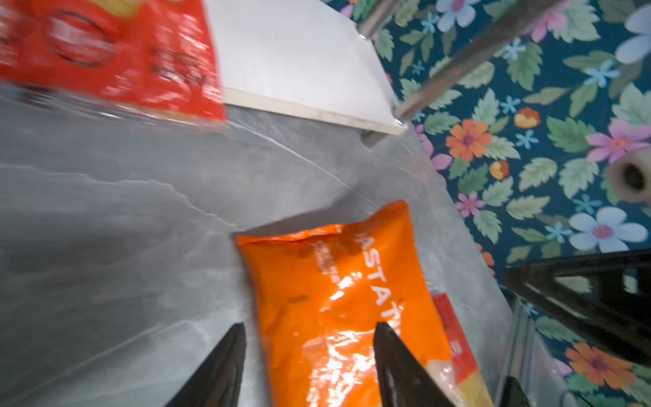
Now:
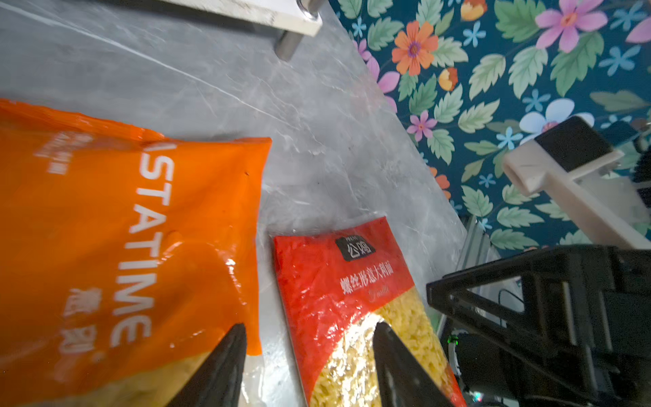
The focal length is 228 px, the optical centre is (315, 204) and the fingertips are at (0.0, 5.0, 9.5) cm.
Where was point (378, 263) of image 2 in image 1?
[450, 340]
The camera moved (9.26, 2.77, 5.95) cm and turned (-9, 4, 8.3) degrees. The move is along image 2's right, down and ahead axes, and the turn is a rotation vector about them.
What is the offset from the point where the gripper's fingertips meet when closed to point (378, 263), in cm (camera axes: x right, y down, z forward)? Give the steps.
Match in image 1: (450, 340)
Lens distortion: small
Without the rotation = (450, 340) rotated by (9, -4, -8.3) degrees = (435, 274)
Disparity in x = 435 - 378 = 57 px
Pixels from centre = 435 - 315 = 120 px
Depth = (focal length × move right - pixels from centre × move ahead) / disparity = (228 × 9.26 - 120 × 5.95) / 57 = (2111.28 - 714) / 57 = 1397.28 / 57 = 24.5 cm
Right of the camera ≈ 6.9 cm
Down from the camera ≈ 5.9 cm
Offset = (right, down, depth) - fingertips = (6.9, 5.9, 24.5) - (0.0, 5.0, 9.5) = (6.9, 0.9, 15.0) cm
Between the fingers? no
